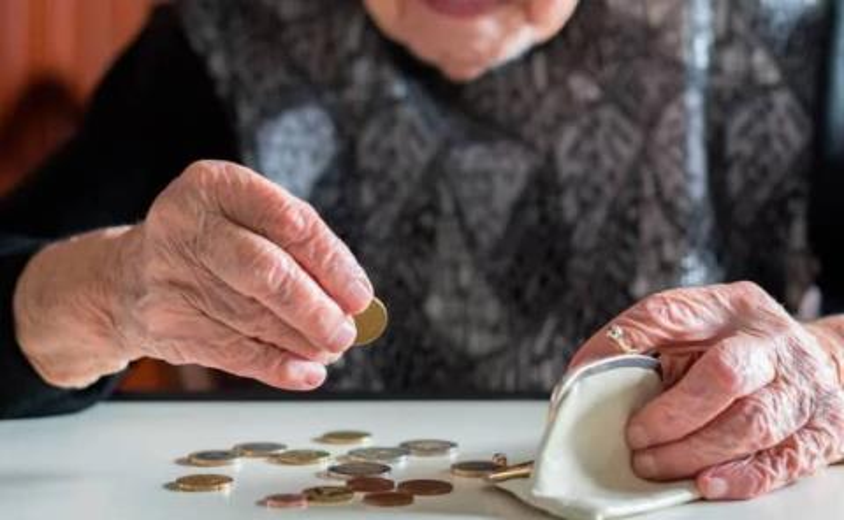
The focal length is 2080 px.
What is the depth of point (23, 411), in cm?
92.6
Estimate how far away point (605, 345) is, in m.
0.757
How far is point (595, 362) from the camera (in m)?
0.743
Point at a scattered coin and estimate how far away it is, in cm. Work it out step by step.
Location: (299, 457)
Edges: (268, 459), (329, 455)
Apparent span = √((329 − 268)² + (459 − 455)²) = 61 px
Physical span ≈ 2.4 cm
Depth = focal length × physical span ÷ apparent span = 2080 × 2.4 ÷ 61 = 81.8 cm
